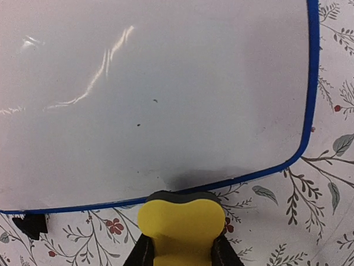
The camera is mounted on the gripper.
- If I'm looking through this camera, how far away is the yellow eraser located at (180,224)?
- Close to 0.078 meters.
- Of the spot at pixel (98,195) and the spot at pixel (161,206), which is a longer way from the camera?
- It would be the spot at pixel (98,195).
- Determine whether the spot at pixel (309,224) is positioned farther from the camera than the spot at pixel (208,262). (Y/N)
- Y
- Okay, the spot at pixel (318,19) versus the spot at pixel (119,260): which one's closer to the camera?
- the spot at pixel (318,19)
- how far between the yellow eraser located at (180,224) and the spot at pixel (119,260)
- About 0.107 meters, straight-line.
